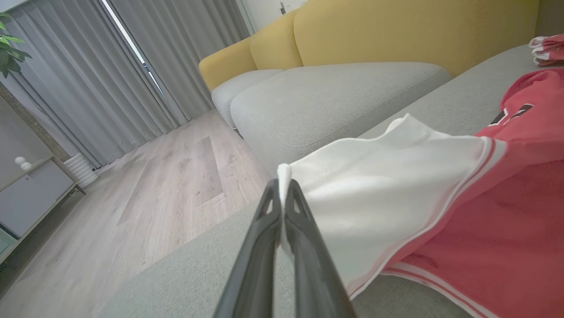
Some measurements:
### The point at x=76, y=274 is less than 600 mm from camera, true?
No

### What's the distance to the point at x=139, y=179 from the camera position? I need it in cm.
191.7 cm

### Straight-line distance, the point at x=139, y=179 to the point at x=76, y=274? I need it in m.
0.978 m

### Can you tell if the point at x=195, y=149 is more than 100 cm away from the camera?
Yes

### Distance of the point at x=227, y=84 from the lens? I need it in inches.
82.3 in

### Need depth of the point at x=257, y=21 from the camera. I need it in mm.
2628 mm

